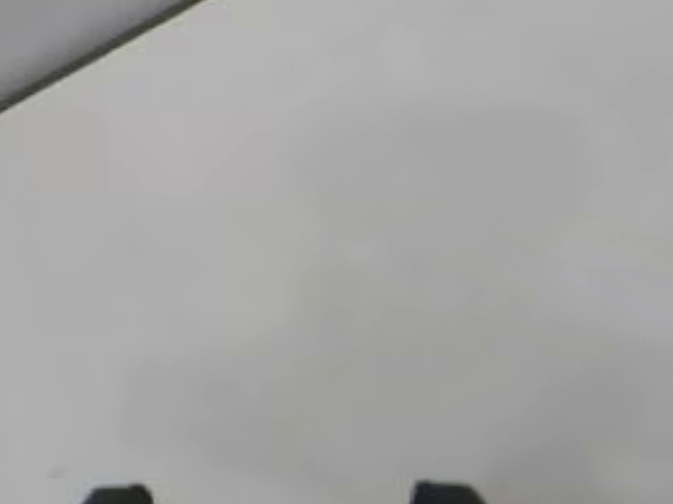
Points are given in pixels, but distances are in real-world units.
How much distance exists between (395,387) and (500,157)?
0.294 feet

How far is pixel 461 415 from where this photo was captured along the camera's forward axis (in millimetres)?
399

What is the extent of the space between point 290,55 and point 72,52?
69 millimetres

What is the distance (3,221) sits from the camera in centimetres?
38.0

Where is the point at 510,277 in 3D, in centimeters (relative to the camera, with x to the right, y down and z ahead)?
(5.5, 0.8, 42.1)

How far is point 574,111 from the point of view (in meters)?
0.451

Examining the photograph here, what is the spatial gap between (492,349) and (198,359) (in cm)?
9.2

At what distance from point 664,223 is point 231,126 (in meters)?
0.147

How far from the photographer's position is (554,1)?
18.32 inches

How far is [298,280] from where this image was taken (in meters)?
0.400

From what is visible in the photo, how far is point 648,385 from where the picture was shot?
16.47 inches

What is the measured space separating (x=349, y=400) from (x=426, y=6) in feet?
0.466

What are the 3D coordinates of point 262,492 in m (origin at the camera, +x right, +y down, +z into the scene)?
(-0.021, 0.068, 0.373)

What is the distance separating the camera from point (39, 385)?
0.366m

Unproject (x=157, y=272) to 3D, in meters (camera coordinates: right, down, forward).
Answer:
(-0.053, 0.006, 0.388)

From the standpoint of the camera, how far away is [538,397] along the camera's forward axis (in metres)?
0.408

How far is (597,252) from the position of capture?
0.432m

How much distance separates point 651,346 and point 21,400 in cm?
19.7
